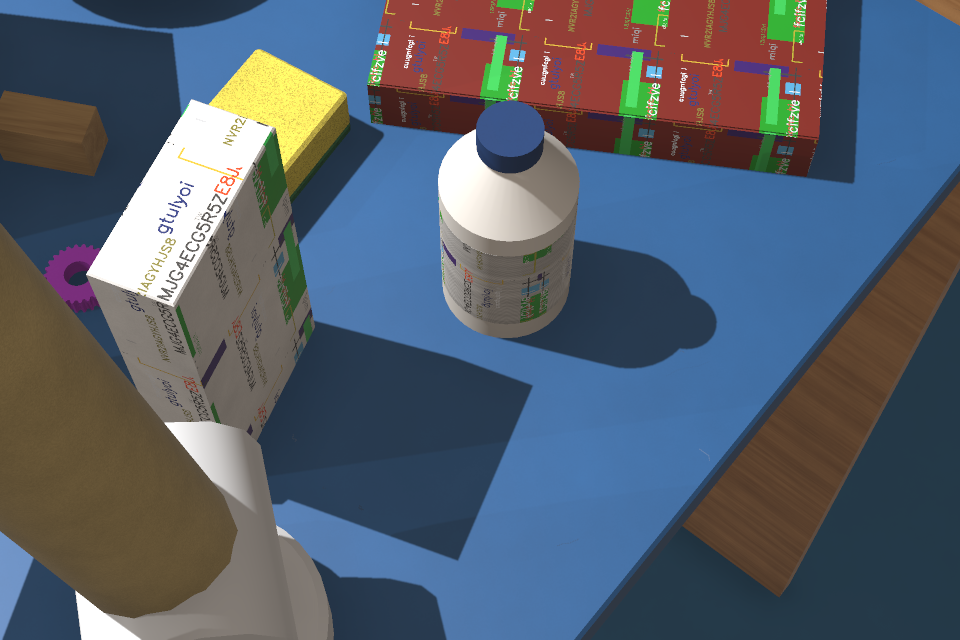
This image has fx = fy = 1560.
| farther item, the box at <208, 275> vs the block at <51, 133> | the block |
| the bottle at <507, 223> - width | 63 mm |
